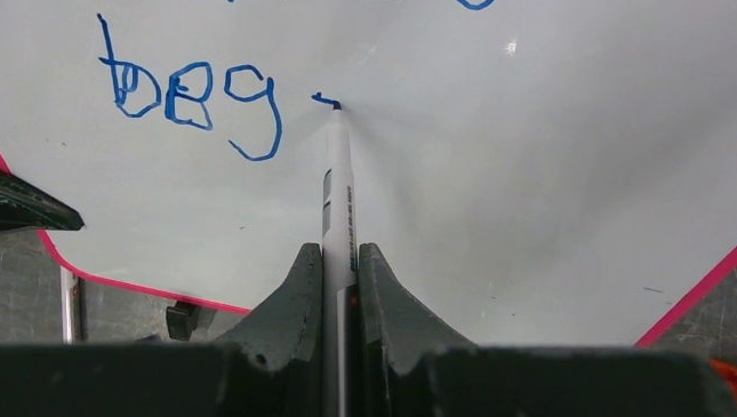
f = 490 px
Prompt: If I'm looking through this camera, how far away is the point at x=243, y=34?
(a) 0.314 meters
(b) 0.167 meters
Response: b

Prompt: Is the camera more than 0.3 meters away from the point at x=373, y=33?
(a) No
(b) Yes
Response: a

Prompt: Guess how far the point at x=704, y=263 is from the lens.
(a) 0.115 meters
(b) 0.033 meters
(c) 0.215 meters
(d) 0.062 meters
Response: c

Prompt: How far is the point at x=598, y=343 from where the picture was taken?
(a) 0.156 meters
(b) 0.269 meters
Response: b

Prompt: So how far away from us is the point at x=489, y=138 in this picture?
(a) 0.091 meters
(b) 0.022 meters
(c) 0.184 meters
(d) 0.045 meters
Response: c

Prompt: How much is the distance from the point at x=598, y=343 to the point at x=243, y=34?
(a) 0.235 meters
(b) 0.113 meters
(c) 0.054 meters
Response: a

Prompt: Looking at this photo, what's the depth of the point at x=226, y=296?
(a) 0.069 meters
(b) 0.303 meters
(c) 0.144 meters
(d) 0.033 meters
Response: b

